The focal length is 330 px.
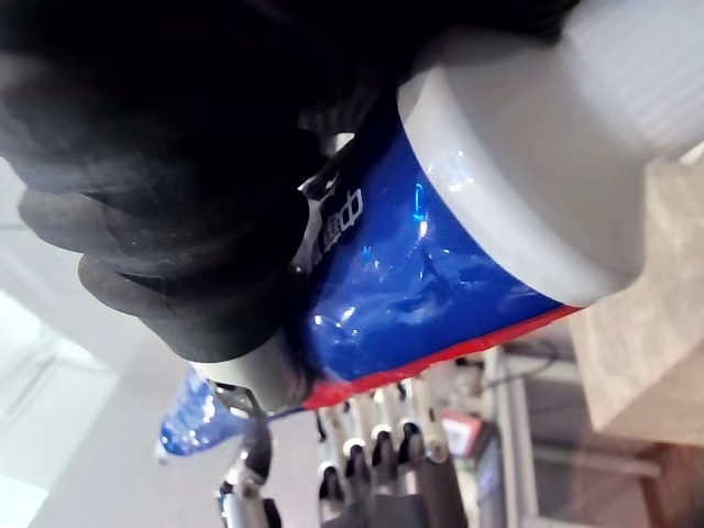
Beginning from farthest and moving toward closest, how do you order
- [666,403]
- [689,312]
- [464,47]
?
[666,403] → [689,312] → [464,47]

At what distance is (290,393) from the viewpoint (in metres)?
0.097

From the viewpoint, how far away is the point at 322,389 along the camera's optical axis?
0.097 meters

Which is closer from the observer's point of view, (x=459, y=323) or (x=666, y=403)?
(x=459, y=323)

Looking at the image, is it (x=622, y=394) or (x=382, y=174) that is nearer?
(x=382, y=174)

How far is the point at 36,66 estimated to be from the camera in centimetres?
4.1

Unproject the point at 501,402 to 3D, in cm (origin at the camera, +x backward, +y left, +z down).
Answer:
(-80.6, -38.3, 30.6)

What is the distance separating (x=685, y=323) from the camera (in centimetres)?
17.8

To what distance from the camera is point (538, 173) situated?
0.180 feet

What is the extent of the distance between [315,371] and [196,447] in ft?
0.361

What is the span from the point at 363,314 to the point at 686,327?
0.213m

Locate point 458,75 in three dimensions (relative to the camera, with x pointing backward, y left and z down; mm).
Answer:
(-55, -19, -34)

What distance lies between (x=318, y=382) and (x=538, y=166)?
0.075 meters

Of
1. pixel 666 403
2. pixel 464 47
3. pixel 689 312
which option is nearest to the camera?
pixel 464 47

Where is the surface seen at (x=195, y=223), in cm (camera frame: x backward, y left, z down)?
(-6.1, 2.8, -1.0)

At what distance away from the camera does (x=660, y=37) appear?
0.048m

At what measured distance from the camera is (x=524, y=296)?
62mm

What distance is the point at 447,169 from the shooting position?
0.187ft

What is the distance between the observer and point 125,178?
0.173ft

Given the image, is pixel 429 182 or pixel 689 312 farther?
pixel 689 312

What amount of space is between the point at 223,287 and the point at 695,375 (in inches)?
11.71

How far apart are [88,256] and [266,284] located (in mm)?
36
